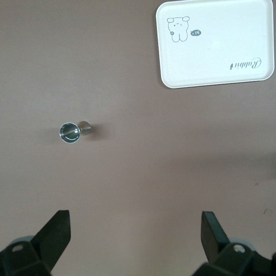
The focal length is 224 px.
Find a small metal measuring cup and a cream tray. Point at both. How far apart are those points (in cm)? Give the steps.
Small metal measuring cup: at (71, 132), depth ≈ 51.8 cm
Cream tray: at (217, 43), depth ≈ 59.5 cm
Gap in the image plane ≈ 43.8 cm
Depth gap = 59.5 − 51.8 = 7.7 cm
Straight-line distance = √(gap in the image plane² + depth gap²) = √(43.8² + 7.7²) = 44.5 cm
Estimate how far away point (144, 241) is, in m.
0.669
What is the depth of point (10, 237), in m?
0.661
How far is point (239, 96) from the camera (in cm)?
61.7
